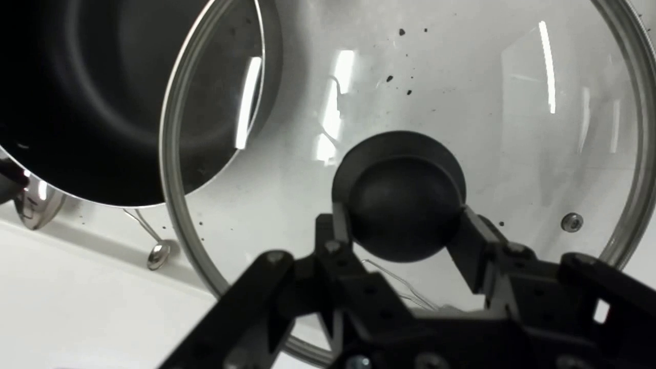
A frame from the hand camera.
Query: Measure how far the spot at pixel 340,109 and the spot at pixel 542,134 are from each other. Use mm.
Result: About 191 mm.
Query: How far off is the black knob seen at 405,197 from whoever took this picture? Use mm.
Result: I'd say 151 mm.
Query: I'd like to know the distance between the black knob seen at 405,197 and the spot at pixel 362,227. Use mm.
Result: The distance is about 22 mm.
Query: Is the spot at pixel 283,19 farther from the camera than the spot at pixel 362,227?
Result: yes
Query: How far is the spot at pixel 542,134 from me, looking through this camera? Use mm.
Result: It's about 350 mm away.
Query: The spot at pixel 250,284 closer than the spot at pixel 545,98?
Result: yes
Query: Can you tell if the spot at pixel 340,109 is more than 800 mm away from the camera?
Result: no
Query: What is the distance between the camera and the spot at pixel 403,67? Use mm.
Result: I'd say 350 mm.
